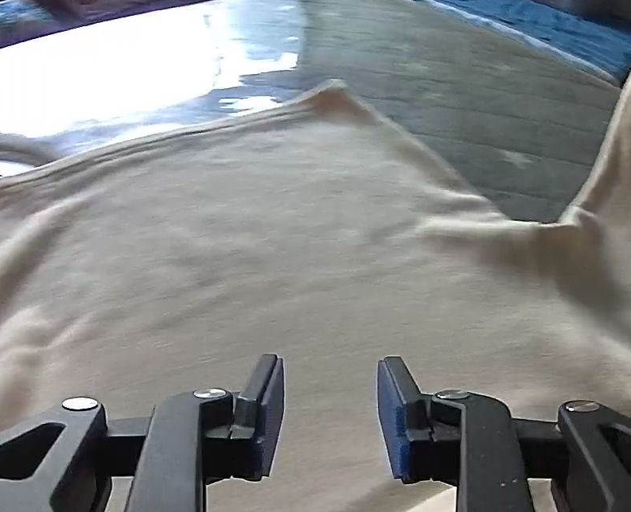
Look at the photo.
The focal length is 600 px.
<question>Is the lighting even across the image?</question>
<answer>No, there is a strong, washed-out glare in the upper left.</answer>
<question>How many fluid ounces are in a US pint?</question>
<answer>16 fluid ounces</answer>
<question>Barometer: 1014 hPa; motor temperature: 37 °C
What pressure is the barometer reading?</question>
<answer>The barometer reads 1014 hPa.</answer>
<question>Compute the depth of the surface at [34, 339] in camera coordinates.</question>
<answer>Estimated at 23.2 centimetres.</answer>
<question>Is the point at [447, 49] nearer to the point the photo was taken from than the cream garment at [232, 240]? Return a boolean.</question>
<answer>false</answer>
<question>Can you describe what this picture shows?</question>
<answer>A two-fingered black gripper is held over a spread-out piece of beige cloth, with a grey surface, a bright glare and some blue material behind it.</answer>
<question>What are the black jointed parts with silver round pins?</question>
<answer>They are the two fingers of a gripper.</answer>
